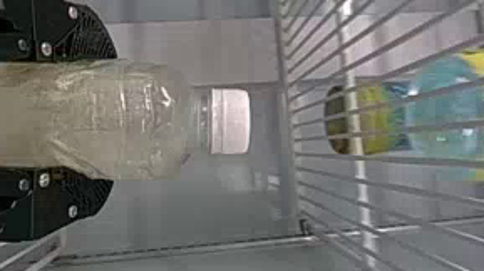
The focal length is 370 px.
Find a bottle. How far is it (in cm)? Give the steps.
Position in the image: (111, 117)
Opposite edges: (89, 62), (89, 176)
Apparent size = 176 - 62 = 114 px
Real size: about 4.6 cm
Depth = focal length * real size / apparent size = 370 * 4.6 / 114 = 14.9 cm
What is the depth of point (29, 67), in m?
0.135
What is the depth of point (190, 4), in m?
0.474
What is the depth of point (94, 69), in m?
0.143
